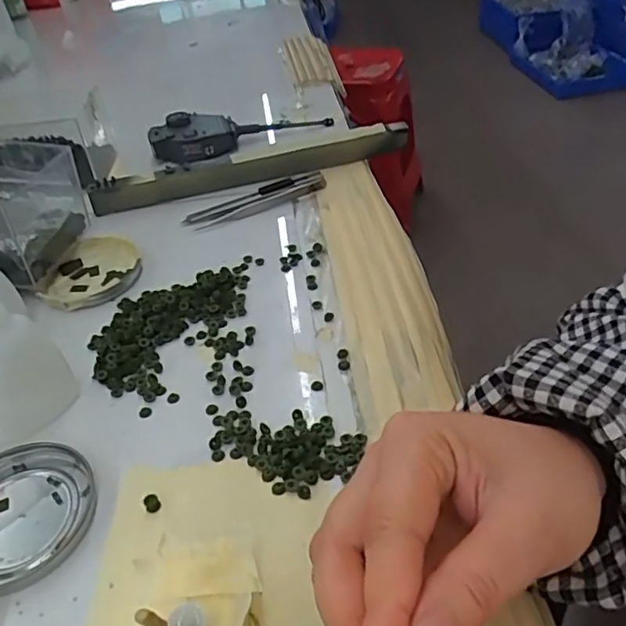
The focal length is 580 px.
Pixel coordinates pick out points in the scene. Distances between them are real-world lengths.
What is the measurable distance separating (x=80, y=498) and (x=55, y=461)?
2.9 centimetres

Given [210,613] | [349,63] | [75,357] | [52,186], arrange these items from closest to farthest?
[210,613] → [75,357] → [52,186] → [349,63]

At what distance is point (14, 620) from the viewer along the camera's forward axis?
25.8cm

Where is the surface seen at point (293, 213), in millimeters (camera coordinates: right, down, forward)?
(-16, -86, 498)

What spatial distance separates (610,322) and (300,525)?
0.21 m

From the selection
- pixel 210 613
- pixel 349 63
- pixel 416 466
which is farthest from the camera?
pixel 349 63

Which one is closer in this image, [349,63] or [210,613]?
[210,613]

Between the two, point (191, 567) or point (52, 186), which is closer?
point (191, 567)

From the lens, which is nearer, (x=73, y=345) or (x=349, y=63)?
(x=73, y=345)

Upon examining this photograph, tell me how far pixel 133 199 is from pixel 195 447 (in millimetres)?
282

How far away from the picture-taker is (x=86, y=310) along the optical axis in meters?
0.42

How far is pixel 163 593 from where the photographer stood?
0.23 metres

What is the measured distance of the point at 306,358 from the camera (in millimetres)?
365

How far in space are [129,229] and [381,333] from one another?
0.24 m

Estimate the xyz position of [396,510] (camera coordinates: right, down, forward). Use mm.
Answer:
(25, 60, 177)

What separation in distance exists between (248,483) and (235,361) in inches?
3.38

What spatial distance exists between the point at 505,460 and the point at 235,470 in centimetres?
15.9

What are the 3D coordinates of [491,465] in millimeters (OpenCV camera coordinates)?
(60, 51, 194)

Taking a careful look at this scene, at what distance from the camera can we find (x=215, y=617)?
0.22m

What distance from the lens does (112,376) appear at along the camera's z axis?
363mm

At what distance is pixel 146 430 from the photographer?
1.094 ft

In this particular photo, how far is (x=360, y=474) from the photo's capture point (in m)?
0.21

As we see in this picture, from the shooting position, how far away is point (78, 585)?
267 mm
